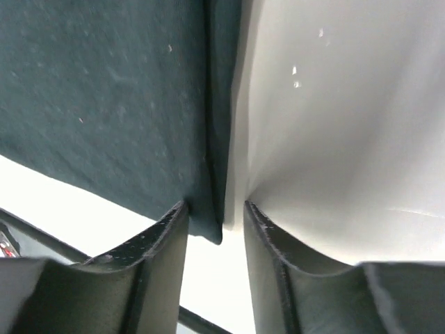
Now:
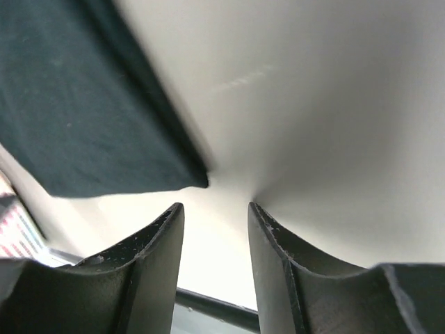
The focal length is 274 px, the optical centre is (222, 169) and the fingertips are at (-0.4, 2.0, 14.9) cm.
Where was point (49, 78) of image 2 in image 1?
[90, 77]
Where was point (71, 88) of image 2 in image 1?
[119, 104]
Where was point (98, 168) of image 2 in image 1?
[98, 173]
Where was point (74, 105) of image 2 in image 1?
[108, 116]
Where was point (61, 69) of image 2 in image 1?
[118, 84]
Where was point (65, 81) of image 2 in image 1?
[112, 93]
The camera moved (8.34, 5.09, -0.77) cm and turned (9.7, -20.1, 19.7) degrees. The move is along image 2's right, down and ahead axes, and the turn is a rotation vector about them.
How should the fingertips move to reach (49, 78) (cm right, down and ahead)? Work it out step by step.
In image 1: (90, 77)
Lens distortion: small
With the camera's turn undone = (90, 77) rotated by (-9.7, 20.1, -19.7) degrees = (183, 160)
Shift in x = 183 − 49 = 134 px
Pixels from centre = 183 − 222 = -39 px
Depth = (focal length × move right − pixels from centre × move ahead) ÷ shift = (274 × 8.34 − (-39) × (-0.77)) ÷ 134 = (2285.16 − 30.03) ÷ 134 = 2255.13 ÷ 134 = 16.8 cm
Right of the camera ≈ -10.7 cm
Down from the camera ≈ -5.7 cm
Offset = (right, down, depth) − fingertips = (-10.7, -5.7, 16.8) − (-0.4, 2.0, 14.9) = (-10.3, -7.7, 1.9) cm
Between the fingers? no
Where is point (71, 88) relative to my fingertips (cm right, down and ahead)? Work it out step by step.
In image 1: (119, 104)
Lens distortion: small
With the camera's turn undone = (119, 104) rotated by (-9.7, 20.1, -19.7) degrees = (212, 173)
Shift in x = 212 − 71 = 141 px
Pixels from centre = 212 − 222 = -10 px
Depth = (focal length × move right − pixels from centre × move ahead) ÷ shift = (274 × 8.34 − (-10) × (-0.77)) ÷ 141 = (2285.16 − 7.7) ÷ 141 = 2277.46 ÷ 141 = 16.2 cm
Right of the camera = (x − centre x) × depth ÷ focal length = (71 − 222) × 16.2 ÷ 274 = -8.9 cm
Down from the camera = (y − centre y) × depth ÷ focal length = (88 − 169) × 16.2 ÷ 274 = -4.8 cm
Offset = (right, down, depth) − fingertips = (-8.9, -4.8, 16.2) − (-0.4, 2.0, 14.9) = (-8.5, -6.8, 1.3) cm
Between the fingers? no
